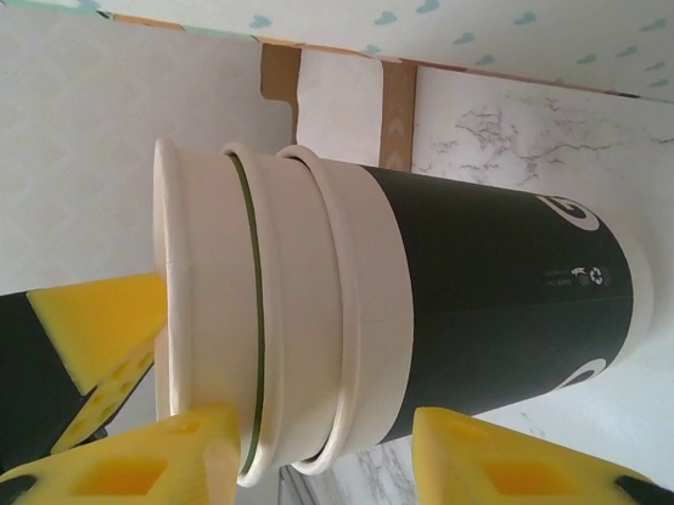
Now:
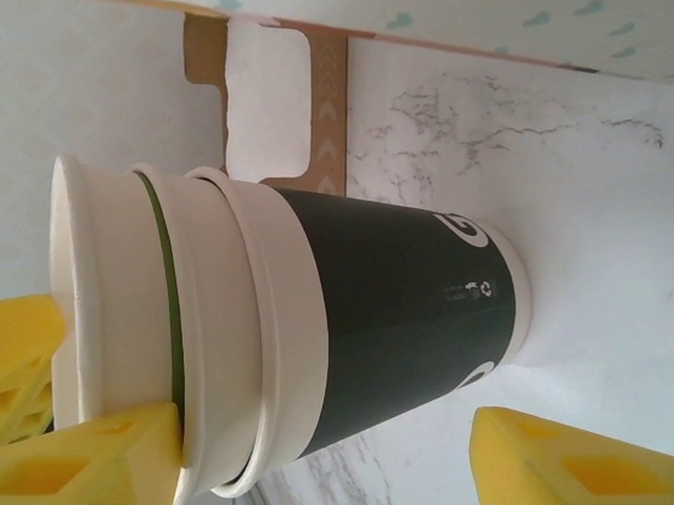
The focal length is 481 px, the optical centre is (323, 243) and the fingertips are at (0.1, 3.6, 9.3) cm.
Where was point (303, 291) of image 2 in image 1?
[387, 265]
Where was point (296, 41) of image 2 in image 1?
[368, 65]
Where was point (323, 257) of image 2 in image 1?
[410, 233]
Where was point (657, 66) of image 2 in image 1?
out of view
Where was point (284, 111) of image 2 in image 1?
[354, 126]
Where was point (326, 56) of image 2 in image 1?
[397, 78]
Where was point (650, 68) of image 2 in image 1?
out of view
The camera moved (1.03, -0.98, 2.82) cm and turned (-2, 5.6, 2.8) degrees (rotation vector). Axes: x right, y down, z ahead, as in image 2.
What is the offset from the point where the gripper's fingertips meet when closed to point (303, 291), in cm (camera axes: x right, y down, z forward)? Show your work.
Match in image 1: (387, 265)
Lens distortion: small
With the camera's turn undone = (387, 265) rotated by (2, -5.6, -2.8) degrees = (340, 246)
Shift in y = 246 − 291 = -45 px
Pixels from centre = 246 − 243 = 3 px
Depth = (focal length × move down − pixels from centre × move ahead) / shift = (481 × (-0.98) − 3 × 2.82) / (-45) = (-471.38 − 8.46) / (-45) = -479.84 / (-45) = 10.7 cm
Right of the camera = (x − centre x) × depth / focal length = (303 − 323) × 10.7 / 481 = -0.4 cm
Down from the camera = (y − centre y) × depth / focal length = (291 − 243) × 10.7 / 481 = 1.1 cm
From the fingertips = (right, down, depth) − fingertips = (-0.4, 1.1, 10.7) − (0.1, 3.6, 9.3) = (-0.5, -2.5, 1.4) cm
Would the fingertips close on that exact spot? no
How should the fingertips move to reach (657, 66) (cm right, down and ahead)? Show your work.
Match in image 1: out of view, so can't triangulate
Depth ≈ 8.3 cm
Right of the camera = (x − centre x) × depth / focal length = (657 − 323) × 8.3 / 481 = 5.8 cm
Down from the camera = (y − centre y) × depth / focal length = (66 − 243) × 8.3 / 481 = -3.1 cm
From the fingertips = (right, down, depth) − fingertips = (5.8, -3.1, 8.3) − (0.1, 3.6, 9.3) = (5.7, -6.7, -1.0) cm
Would the fingertips close on that exact spot? no
